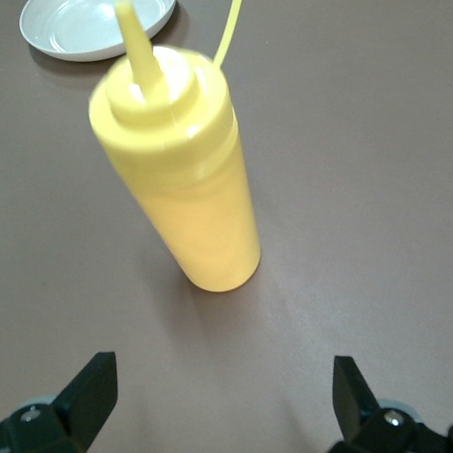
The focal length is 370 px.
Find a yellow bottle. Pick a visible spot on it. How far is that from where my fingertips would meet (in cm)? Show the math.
Where the fingertips would meet: at (228, 363), depth ≈ 16.4 cm
Yellow bottle: at (184, 182), depth ≈ 16.0 cm
Ahead = object depth - fingertip depth = 16.0 - 16.4 = -0.4 cm
Right of the fingertips ≈ -1.9 cm
Down from the fingertips ≈ -8.0 cm
Straight-line distance = √(ahead² + right² + down²) = √((-0.4)² + (-1.9)² + (-8.0)²) = 8.2 cm
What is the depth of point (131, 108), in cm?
14.1
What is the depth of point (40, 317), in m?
0.290
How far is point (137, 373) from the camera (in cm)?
26.2
